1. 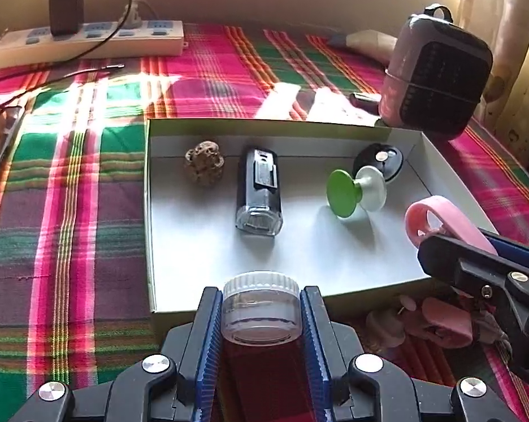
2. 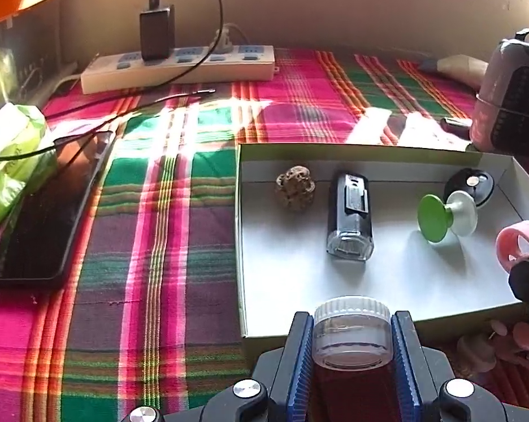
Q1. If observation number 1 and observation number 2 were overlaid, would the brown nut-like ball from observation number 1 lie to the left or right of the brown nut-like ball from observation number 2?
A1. Left

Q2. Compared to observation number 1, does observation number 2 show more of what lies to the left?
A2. Yes

